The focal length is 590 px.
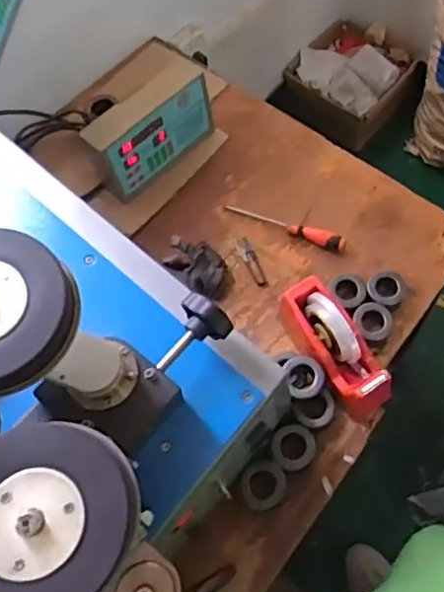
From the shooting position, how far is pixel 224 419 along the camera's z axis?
2.295 ft

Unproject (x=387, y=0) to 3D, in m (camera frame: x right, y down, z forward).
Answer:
(0.495, -0.888, 1.622)

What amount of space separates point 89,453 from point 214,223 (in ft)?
1.983

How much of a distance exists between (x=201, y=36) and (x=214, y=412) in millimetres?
921

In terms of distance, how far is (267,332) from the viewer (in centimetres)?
93.7

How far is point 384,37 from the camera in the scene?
1.722 meters

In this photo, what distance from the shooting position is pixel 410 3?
1587mm

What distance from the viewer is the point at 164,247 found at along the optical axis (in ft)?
3.300

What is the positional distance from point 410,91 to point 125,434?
1.382 metres

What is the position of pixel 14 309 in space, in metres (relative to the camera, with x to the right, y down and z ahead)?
(-0.167, 0.007, 0.507)

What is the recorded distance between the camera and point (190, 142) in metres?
1.040

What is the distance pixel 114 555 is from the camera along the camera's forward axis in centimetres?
45.6

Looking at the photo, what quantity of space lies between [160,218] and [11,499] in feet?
2.100

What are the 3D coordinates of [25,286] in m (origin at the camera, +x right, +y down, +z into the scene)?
(-0.162, -0.012, 0.516)

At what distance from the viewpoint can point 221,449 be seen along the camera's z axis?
0.680m

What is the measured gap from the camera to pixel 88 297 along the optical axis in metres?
0.733
